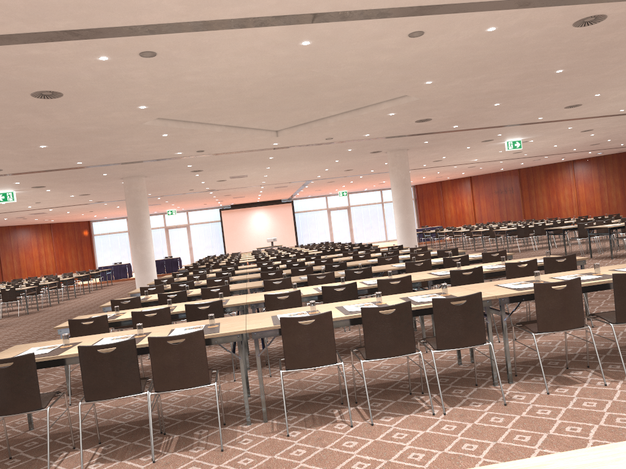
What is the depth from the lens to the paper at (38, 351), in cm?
483.5
